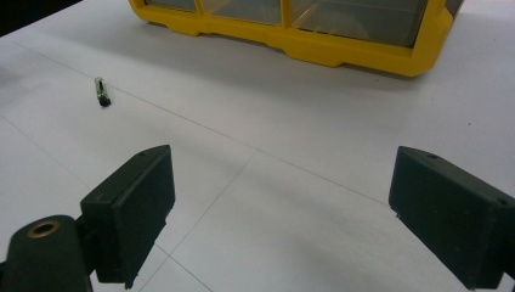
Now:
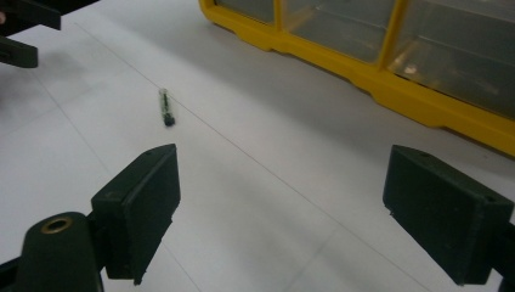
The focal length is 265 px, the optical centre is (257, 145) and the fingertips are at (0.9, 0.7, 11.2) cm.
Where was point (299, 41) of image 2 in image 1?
[219, 19]
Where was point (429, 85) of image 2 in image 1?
[328, 32]
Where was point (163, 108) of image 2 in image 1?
[98, 92]
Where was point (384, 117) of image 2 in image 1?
[298, 67]
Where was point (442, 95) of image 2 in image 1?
[340, 37]
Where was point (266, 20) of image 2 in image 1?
[190, 8]
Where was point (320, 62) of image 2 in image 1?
[240, 34]
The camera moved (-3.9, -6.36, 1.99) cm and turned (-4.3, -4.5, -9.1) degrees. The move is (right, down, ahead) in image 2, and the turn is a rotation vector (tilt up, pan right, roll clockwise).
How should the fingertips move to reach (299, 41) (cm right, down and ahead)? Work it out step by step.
Match in image 1: (219, 19)
Lens distortion: small
Without the rotation = (219, 19) rotated by (4.3, 4.5, 9.1) degrees = (262, -9)
Shift in y = -9 - 41 = -50 px
Pixels from centre = -9 - 145 = -154 px
Depth = (focal length * move down - pixels from centre * move ahead) / shift = (265 * (-6.36) - (-154) * 1.99) / (-50) = (-1685.4 - (-306.46)) / (-50) = -1378.94 / (-50) = 27.6 cm
Right of the camera = (x - centre x) * depth / focal length = (299 - 257) * 27.6 / 265 = 4.4 cm
Down from the camera = (y - centre y) * depth / focal length = (41 - 145) * 27.6 / 265 = -10.8 cm
Offset = (right, down, depth) - fingertips = (4.4, -10.8, 27.6) - (0.9, 0.7, 11.2) = (3.5, -11.5, 16.4) cm
Between the fingers? no
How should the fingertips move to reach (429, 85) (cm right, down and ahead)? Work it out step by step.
Match in image 1: (328, 32)
Lens distortion: small
Without the rotation = (328, 32) rotated by (4.3, 4.5, 9.1) degrees = (374, 20)
Shift in y = 20 - 85 = -65 px
Pixels from centre = 20 - 145 = -125 px
Depth = (focal length * move down - pixels from centre * move ahead) / shift = (265 * (-6.36) - (-125) * 1.99) / (-65) = (-1685.4 - (-248.75)) / (-65) = -1436.65 / (-65) = 22.1 cm
Right of the camera ~ 14.5 cm
Down from the camera ~ -5.1 cm
Offset = (right, down, depth) - fingertips = (14.5, -5.1, 22.1) - (0.9, 0.7, 11.2) = (13.6, -5.8, 10.9) cm
Between the fingers? no
